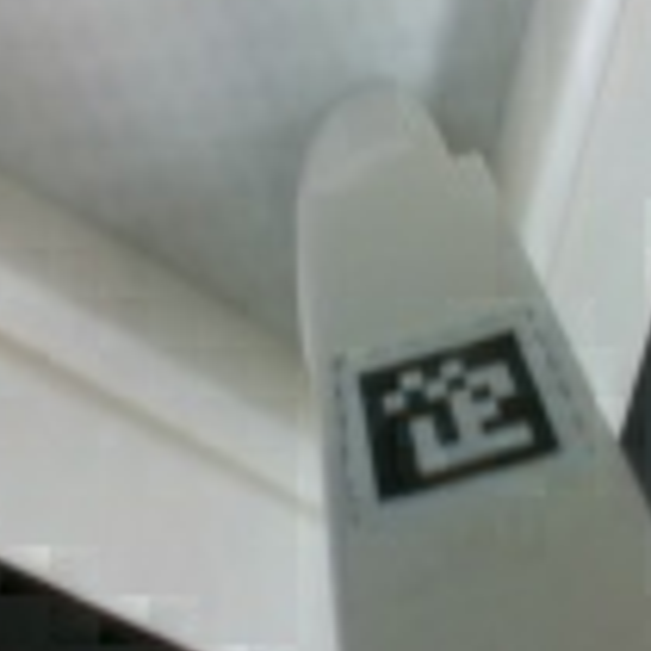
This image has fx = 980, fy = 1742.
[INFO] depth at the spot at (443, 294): 13 centimeters
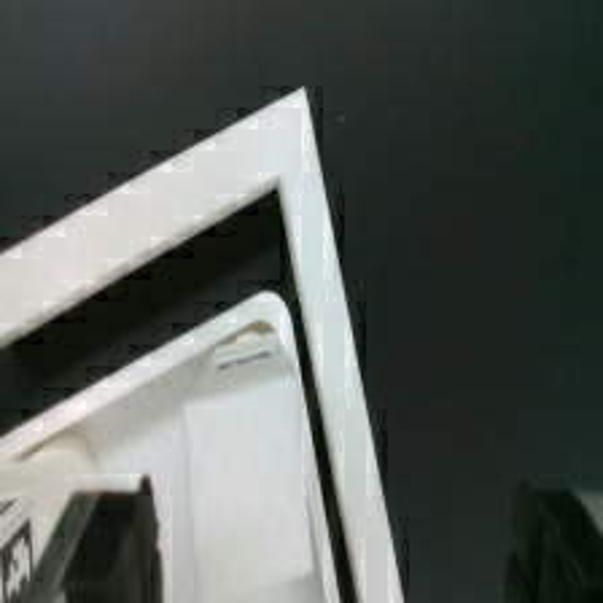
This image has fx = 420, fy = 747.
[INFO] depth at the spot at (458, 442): 26 centimeters
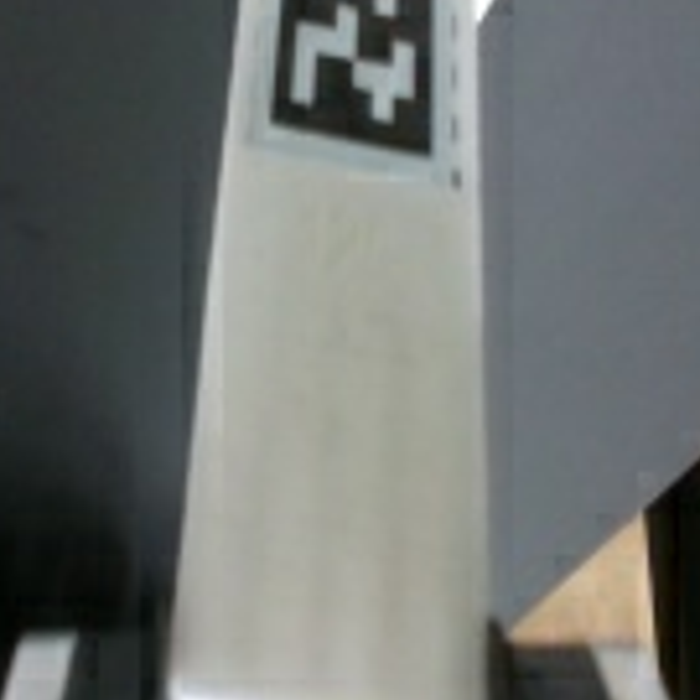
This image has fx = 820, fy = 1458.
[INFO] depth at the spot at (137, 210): 29 centimeters
